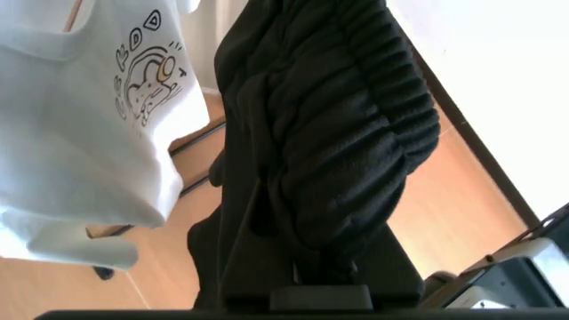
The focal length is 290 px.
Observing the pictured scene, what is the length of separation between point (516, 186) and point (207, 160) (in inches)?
59.11

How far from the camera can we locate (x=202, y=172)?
3.971ft

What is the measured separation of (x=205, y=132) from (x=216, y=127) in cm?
5.0

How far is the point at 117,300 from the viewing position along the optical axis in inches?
41.79

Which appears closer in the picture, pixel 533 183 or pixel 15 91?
pixel 15 91

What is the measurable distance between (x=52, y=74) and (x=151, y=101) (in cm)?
33.7

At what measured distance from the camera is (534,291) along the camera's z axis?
419 millimetres

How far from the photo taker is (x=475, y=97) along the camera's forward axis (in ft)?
4.558

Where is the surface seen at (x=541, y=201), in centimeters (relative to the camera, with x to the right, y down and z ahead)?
(122.2, 19.2, 136.2)

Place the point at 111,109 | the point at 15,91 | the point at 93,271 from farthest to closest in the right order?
the point at 93,271
the point at 111,109
the point at 15,91

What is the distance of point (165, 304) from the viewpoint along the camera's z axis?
42.68 inches

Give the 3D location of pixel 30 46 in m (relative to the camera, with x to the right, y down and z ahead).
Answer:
(-0.183, -0.083, 0.208)

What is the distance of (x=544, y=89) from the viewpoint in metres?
1.134

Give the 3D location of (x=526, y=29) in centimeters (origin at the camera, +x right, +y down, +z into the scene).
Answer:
(91.4, -49.4, 108.3)

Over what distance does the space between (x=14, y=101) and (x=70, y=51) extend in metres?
0.075

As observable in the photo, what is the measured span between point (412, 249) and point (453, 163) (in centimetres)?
51.9

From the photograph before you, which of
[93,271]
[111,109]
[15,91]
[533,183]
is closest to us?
[15,91]

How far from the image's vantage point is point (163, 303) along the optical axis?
108.7cm

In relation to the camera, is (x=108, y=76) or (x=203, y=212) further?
(x=203, y=212)

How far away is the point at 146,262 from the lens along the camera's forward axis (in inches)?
43.59

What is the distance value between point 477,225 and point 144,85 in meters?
1.618

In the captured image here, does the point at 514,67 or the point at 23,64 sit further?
the point at 514,67

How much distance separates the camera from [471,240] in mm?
1429
